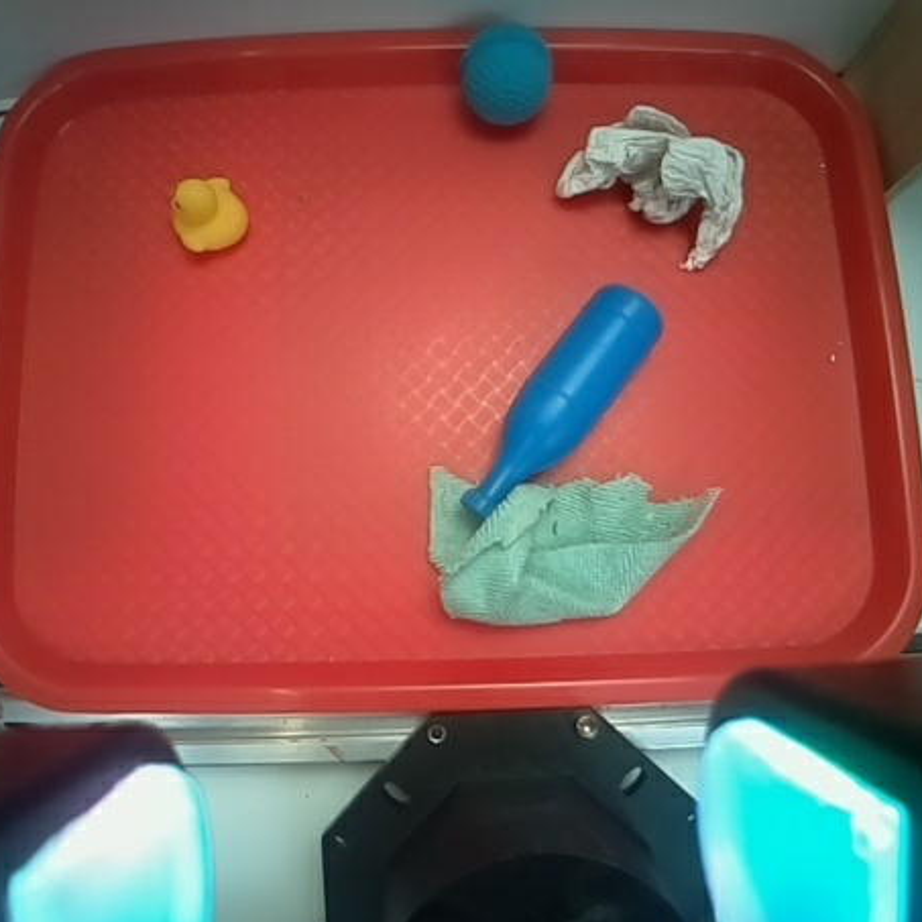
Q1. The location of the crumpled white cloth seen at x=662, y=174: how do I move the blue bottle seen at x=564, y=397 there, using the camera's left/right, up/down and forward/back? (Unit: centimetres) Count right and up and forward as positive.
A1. [4, 9, 1]

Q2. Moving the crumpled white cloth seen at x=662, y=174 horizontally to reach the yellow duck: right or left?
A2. left

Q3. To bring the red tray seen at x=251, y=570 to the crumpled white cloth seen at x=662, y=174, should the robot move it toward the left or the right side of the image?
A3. right

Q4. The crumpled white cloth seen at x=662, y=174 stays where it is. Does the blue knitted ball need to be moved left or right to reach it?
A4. right

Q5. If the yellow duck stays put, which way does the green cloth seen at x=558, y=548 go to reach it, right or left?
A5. left

